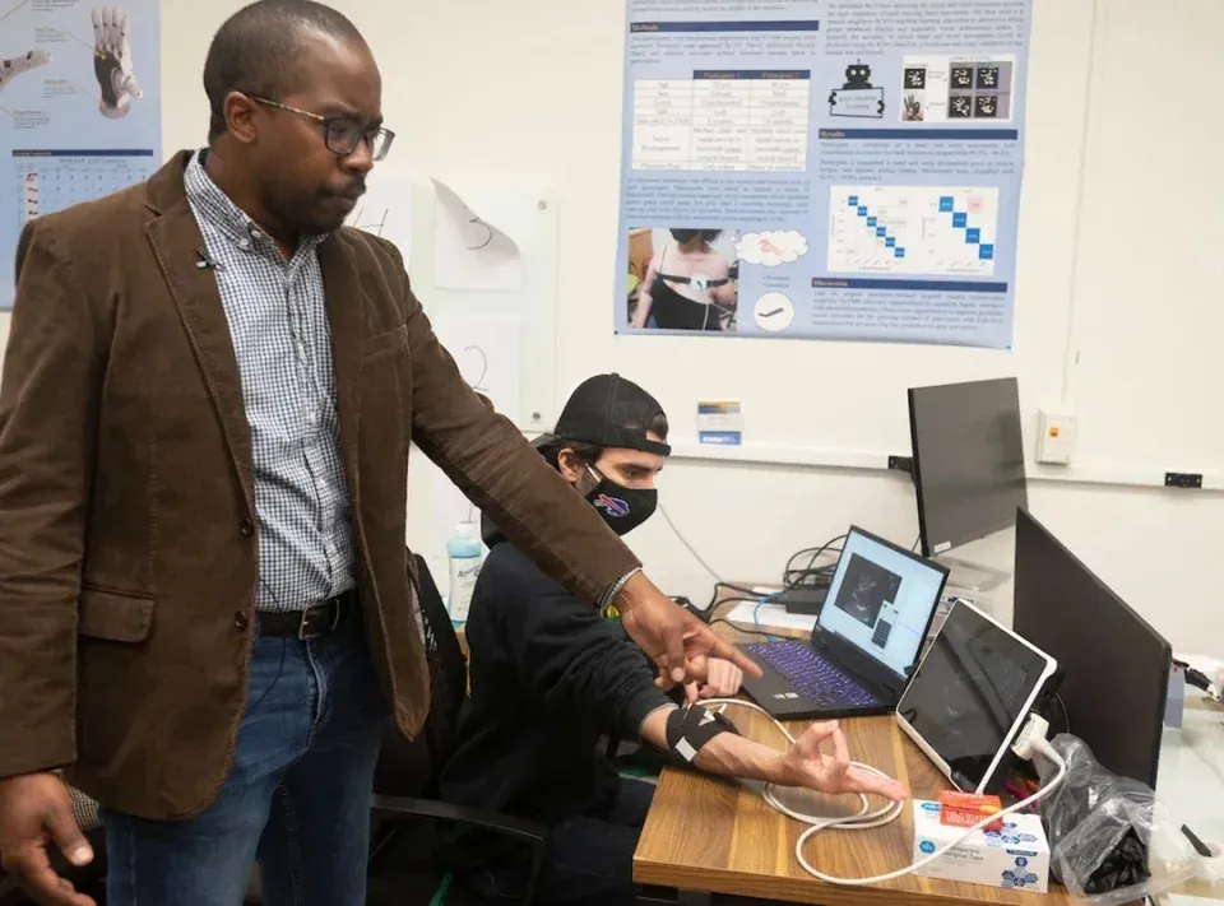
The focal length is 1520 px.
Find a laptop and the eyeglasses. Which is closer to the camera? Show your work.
Laptop: pixel (854, 636), depth ~ 239.6 cm
Eyeglasses: pixel (342, 131), depth ~ 160.3 cm
Compare the depths: 160.3 < 239.6
Answer: eyeglasses
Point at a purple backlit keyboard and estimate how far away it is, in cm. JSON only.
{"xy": [812, 674], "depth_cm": 233.2}
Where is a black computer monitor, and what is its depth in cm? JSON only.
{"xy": [1094, 655], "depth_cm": 191.5}
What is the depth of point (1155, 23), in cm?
275.5
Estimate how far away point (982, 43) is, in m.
2.81
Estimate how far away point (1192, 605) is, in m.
2.88
